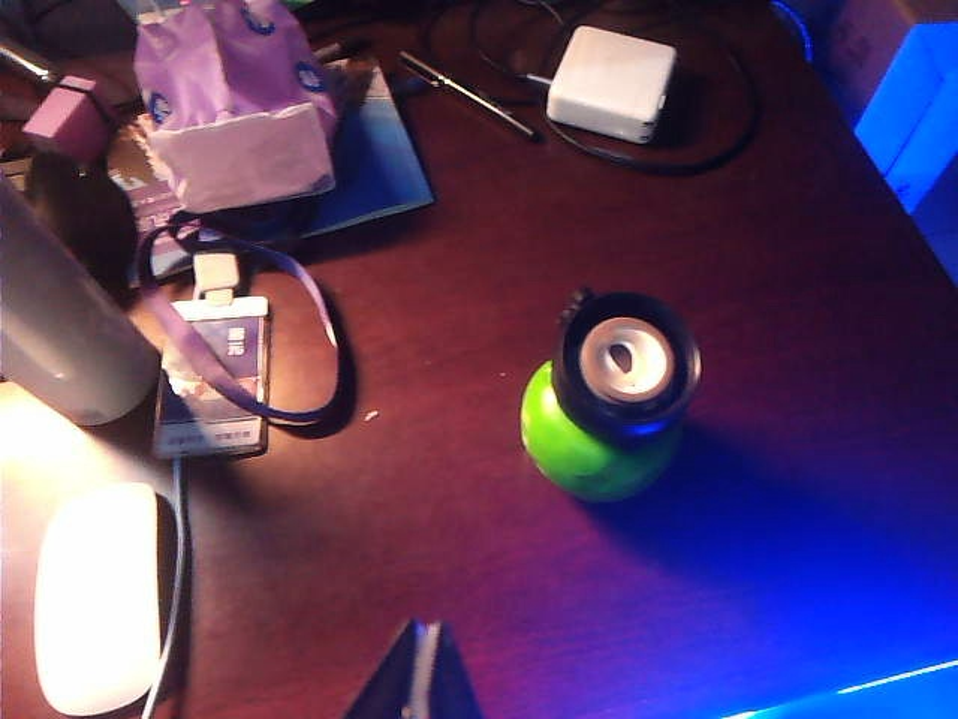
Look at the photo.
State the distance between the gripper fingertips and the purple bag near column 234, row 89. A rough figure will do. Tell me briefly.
Looks like 15 inches.

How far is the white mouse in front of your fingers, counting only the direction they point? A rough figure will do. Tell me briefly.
About 7 inches, forward only.

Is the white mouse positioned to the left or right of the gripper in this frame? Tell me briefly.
Going by the photo, left.

